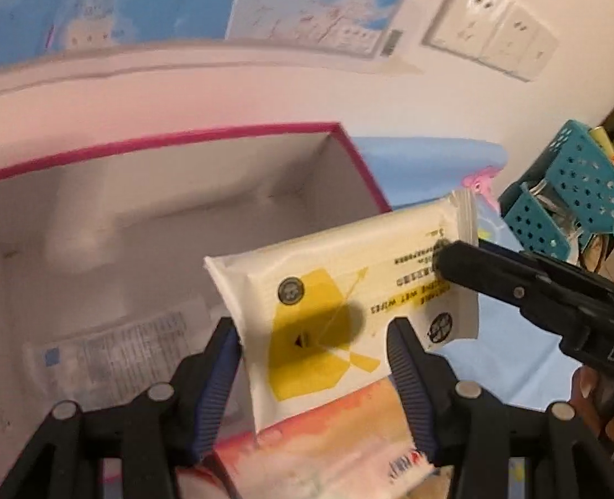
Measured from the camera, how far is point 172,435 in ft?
0.215

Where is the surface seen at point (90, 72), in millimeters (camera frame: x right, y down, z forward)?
(-138, -111, 162)

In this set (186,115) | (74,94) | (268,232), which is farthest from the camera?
(268,232)

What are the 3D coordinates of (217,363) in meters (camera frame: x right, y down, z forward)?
(-0.026, 0.033, 0.092)

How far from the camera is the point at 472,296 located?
0.521ft

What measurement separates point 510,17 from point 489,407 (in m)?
0.376

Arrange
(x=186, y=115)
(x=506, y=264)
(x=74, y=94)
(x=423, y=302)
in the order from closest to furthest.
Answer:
(x=506, y=264), (x=423, y=302), (x=74, y=94), (x=186, y=115)

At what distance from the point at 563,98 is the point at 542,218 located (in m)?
0.330

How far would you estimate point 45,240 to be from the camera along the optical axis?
0.209 meters

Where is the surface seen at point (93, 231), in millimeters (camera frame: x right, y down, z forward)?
(-168, -13, 229)

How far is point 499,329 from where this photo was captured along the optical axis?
1.116 feet

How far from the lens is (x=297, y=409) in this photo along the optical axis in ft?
0.415

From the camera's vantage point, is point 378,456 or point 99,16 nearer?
point 99,16

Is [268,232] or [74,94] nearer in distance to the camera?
[74,94]

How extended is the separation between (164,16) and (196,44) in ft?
0.107

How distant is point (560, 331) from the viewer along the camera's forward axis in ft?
0.329

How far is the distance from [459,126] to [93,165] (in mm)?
428

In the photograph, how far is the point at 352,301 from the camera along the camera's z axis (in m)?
0.129

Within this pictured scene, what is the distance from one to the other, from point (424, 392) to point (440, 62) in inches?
12.92

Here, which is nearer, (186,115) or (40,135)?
(40,135)

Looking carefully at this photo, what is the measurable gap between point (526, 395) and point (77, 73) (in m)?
0.504

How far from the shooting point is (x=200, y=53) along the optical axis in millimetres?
193

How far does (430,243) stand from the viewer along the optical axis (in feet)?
0.469
